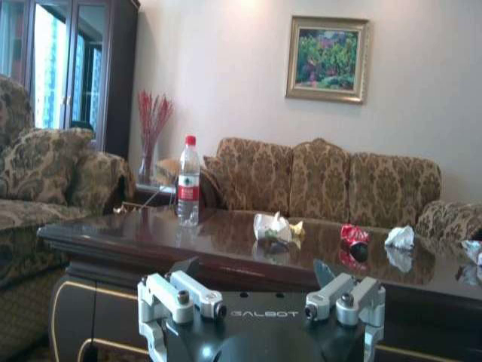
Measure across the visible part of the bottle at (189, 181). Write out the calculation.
True size ≈ 6.0 cm
Edge pixels: (178, 181), (199, 181)
Size in the image = 199 - 178 = 21 px
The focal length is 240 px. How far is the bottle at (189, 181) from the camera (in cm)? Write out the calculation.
Depth = focal length · true size / size in the image = 240 · 6.0 / 21 = 68.6 cm
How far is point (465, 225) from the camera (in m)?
1.57
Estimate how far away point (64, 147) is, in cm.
129.6
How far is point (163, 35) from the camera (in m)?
2.83
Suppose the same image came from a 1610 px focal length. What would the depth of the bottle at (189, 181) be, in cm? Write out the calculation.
Depth = focal length · true size / size in the image = 1610 · 6.0 / 21 = 460.0 cm
